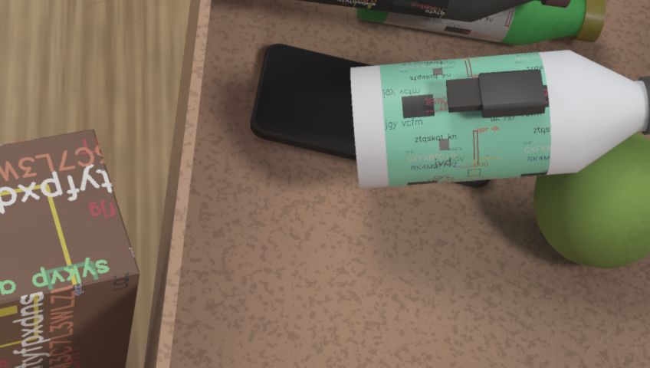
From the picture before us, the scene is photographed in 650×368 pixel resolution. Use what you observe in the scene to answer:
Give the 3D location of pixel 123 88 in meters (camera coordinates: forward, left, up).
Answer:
(0.653, 0.117, 0.055)

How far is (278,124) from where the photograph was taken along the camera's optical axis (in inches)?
25.53

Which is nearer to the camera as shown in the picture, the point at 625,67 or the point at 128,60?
the point at 128,60

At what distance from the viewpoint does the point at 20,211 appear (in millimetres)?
406

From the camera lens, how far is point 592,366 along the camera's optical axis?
61.3 cm

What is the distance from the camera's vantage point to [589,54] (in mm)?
745

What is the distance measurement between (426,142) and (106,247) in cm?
20.5

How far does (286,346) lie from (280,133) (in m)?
0.129

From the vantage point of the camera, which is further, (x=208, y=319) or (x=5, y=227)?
(x=208, y=319)

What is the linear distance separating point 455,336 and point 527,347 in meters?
0.040

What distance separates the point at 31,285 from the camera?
391 millimetres

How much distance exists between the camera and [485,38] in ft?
2.344

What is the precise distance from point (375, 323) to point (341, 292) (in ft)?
0.081

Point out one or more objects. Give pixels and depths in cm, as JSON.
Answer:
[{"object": "bottle", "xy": [480, 147], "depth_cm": 56.0}]

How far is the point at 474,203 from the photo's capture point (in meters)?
0.657

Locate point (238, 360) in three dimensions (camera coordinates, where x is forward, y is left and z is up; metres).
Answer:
(0.571, 0.044, -0.089)

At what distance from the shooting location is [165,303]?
39.4cm

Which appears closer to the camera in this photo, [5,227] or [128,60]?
[5,227]
